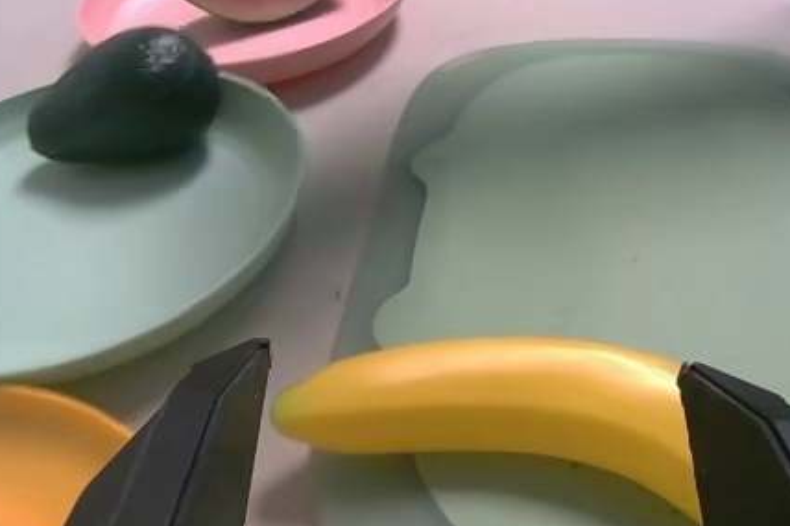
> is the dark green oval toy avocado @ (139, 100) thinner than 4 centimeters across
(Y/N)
N
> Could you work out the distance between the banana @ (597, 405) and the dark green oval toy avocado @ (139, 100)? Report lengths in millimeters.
Roughly 243 millimeters
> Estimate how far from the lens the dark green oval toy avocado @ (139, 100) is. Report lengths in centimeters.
Roughly 32.2 centimeters
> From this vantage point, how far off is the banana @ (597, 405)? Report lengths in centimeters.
Roughly 20.7 centimeters
